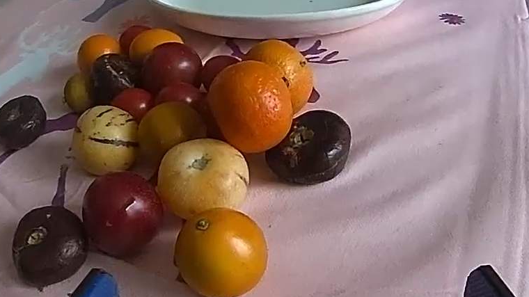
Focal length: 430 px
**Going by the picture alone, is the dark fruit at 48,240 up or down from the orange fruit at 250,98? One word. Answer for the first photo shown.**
Down.

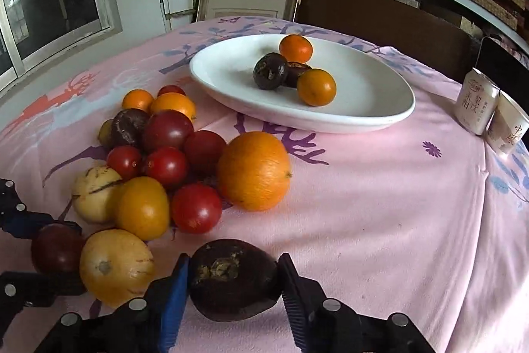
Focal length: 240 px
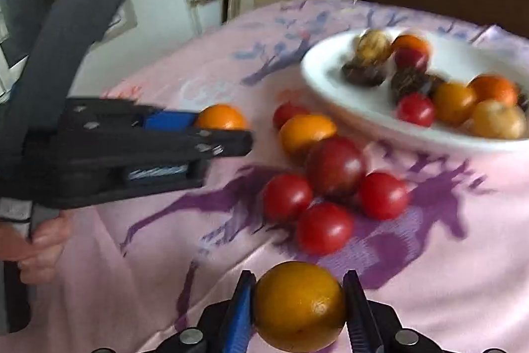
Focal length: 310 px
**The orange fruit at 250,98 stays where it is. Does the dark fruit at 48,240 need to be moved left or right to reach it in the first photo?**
Right.

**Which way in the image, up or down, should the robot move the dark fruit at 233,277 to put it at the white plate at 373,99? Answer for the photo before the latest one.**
Up.

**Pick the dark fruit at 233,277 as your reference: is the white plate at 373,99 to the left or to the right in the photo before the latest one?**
Right.

